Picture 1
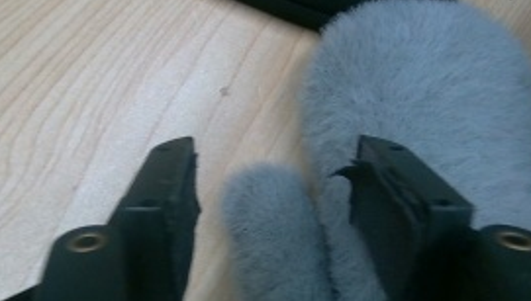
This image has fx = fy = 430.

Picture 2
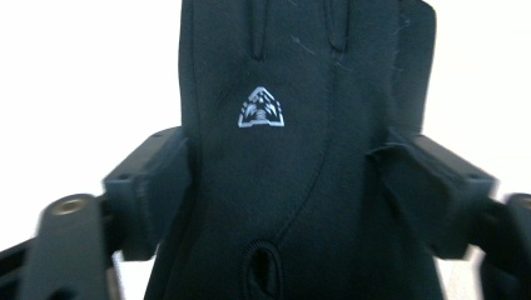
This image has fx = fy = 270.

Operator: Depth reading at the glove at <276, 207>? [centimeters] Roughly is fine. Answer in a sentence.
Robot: The photo places the glove at <276, 207> at a depth of 10 cm.
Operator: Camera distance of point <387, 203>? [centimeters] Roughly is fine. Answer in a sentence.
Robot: The depth of point <387, 203> is 10 cm.
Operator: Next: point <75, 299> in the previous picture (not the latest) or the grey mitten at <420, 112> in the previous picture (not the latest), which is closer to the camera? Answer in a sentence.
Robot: Looking at point <75, 299> in the previous picture (not the latest) and the grey mitten at <420, 112> in the previous picture (not the latest), what sits nearer the lens is point <75, 299> in the previous picture (not the latest).
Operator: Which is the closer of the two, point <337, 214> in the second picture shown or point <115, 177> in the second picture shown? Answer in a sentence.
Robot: For point <337, 214> in the second picture shown versus point <115, 177> in the second picture shown, closer to the camera is point <115, 177> in the second picture shown.
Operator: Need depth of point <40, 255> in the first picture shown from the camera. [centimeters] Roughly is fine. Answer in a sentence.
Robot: The camera is separated from point <40, 255> in the first picture shown by 13 cm.
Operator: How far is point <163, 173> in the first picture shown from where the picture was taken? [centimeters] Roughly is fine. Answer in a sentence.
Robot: Point <163, 173> in the first picture shown lies at roughly 9 cm from the camera.
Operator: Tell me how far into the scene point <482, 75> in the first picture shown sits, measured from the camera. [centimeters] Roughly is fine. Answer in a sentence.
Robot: Point <482, 75> in the first picture shown lies at roughly 12 cm from the camera.
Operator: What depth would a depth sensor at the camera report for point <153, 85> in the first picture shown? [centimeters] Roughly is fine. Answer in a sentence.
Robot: From the lens, point <153, 85> in the first picture shown is about 16 cm away.
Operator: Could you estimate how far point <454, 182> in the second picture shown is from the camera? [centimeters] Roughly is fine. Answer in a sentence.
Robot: As far as I can tell, point <454, 182> in the second picture shown is 7 cm from the camera.
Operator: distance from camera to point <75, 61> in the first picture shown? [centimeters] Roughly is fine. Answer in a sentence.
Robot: In camera coordinates, point <75, 61> in the first picture shown has a depth of 16 cm.
